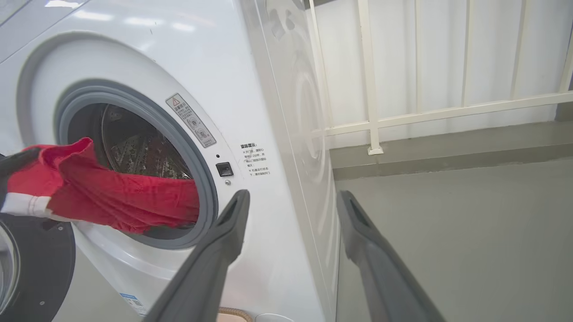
[request] camera to the railing near (x=371, y=90) distance pls
[reply] 89.5 cm
[request] At what distance from the camera does the point at (x=275, y=159) appear?
[reply] 27.2 cm
[request] Between the point at (x=275, y=159) and the railing near (x=371, y=90), how far is it?
[reply] 77.8 cm
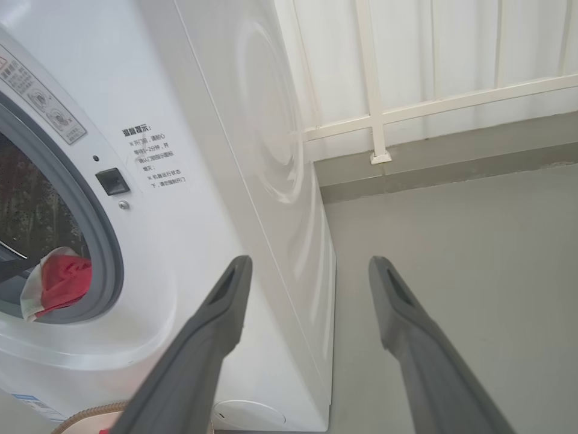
[request] camera to the white railing near (x=458, y=100) distance pls
[reply] 85.7 cm
[request] At what distance from the camera does the point at (x=7, y=401) appear?
[reply] 59.3 cm
[request] Between the white railing near (x=458, y=100) and the point at (x=413, y=160), how far is it?
[reply] 21.3 cm
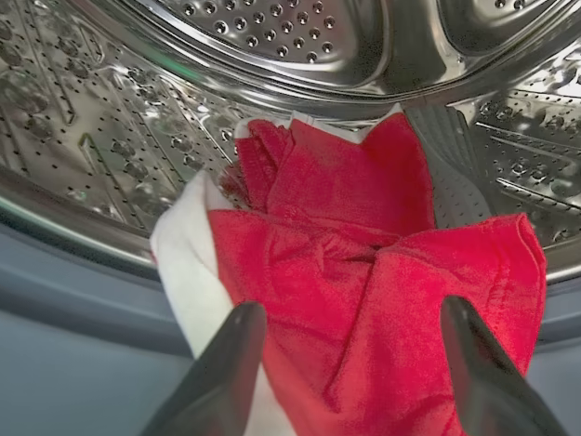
[request] camera to the point at (x=27, y=288) distance pls
[reply] 14.4 cm
[request] At what distance from the camera does the red clothes near (x=349, y=279) appear?
[reply] 17.6 cm
[request] Between the red clothes near (x=349, y=279) and the point at (x=365, y=59), how far is it?
[reply] 24.1 cm
